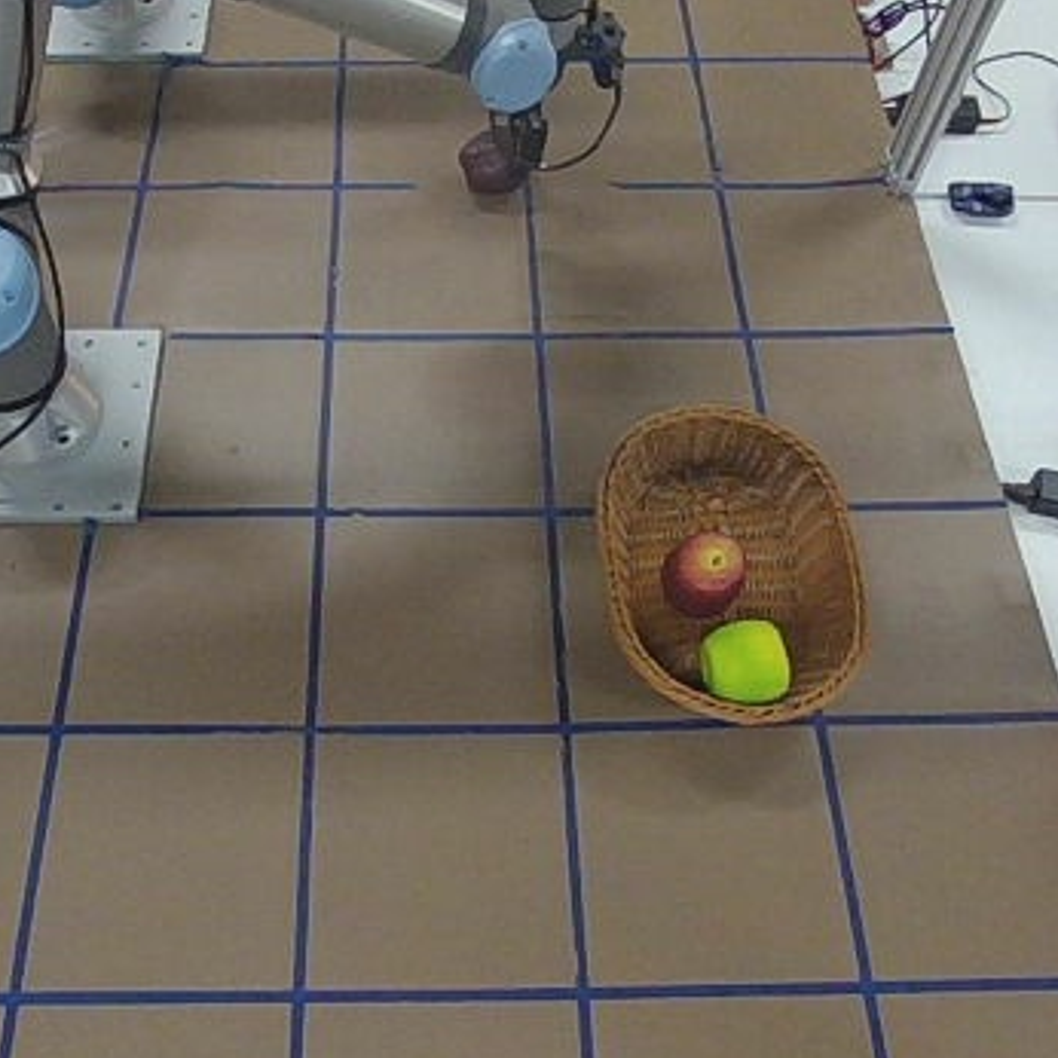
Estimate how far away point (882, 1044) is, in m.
0.924
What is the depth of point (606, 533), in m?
1.095
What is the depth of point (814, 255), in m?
1.359
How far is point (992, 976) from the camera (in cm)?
95.0
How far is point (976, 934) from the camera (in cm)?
96.6
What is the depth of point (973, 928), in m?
0.969
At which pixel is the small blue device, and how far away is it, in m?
(964, 197), 1.494 m
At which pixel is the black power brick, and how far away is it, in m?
(1050, 490), 1.261 m
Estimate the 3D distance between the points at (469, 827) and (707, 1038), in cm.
26.2
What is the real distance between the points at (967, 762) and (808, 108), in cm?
91.0
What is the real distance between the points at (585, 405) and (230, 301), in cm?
43.7
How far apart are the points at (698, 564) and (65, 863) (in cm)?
63.6
